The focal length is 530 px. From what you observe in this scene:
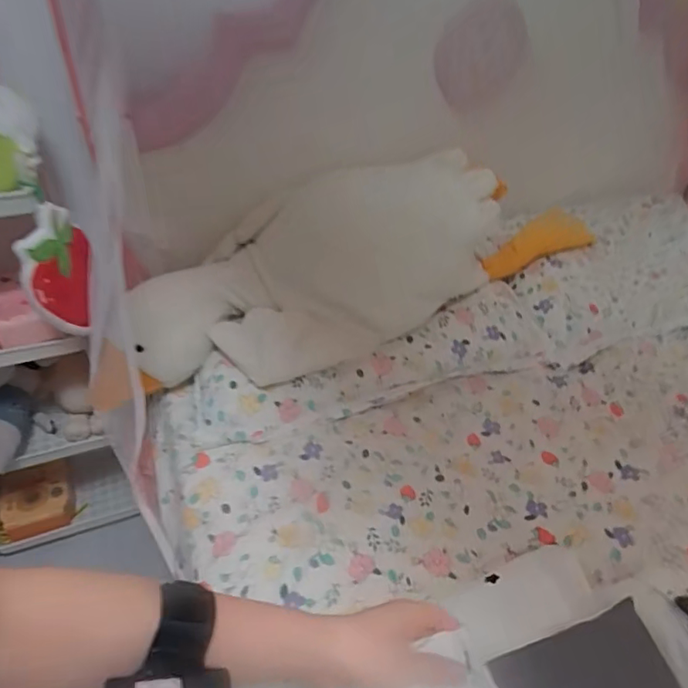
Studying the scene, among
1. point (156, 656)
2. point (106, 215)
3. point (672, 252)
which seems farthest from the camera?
point (672, 252)

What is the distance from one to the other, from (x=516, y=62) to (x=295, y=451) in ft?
2.871

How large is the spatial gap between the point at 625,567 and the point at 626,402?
0.345 m

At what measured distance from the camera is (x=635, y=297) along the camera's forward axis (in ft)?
3.750

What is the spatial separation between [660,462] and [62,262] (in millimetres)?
1018

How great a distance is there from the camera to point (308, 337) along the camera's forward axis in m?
0.944

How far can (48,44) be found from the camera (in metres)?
0.745

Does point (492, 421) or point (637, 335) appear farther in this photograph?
point (637, 335)

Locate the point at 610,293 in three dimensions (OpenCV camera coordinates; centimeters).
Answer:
(56.3, -10.5, 112.9)

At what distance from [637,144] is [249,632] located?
137.8 cm

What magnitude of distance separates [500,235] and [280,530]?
32.03 inches

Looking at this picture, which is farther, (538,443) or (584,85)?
(584,85)

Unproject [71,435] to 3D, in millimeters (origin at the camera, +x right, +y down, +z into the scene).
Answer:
(-587, 197, 1140)

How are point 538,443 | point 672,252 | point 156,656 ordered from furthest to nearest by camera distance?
point 672,252
point 538,443
point 156,656

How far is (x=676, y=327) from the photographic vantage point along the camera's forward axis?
113.2cm

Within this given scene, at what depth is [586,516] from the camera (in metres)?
0.815

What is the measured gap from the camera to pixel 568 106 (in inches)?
46.82

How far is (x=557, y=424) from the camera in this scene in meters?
0.950

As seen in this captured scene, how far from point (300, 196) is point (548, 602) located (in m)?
0.774

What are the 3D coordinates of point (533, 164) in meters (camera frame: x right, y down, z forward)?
(0.454, -0.428, 1.276)

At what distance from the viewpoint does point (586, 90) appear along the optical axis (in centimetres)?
116.7

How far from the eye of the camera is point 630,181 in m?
1.337

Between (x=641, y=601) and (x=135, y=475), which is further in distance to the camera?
(x=135, y=475)
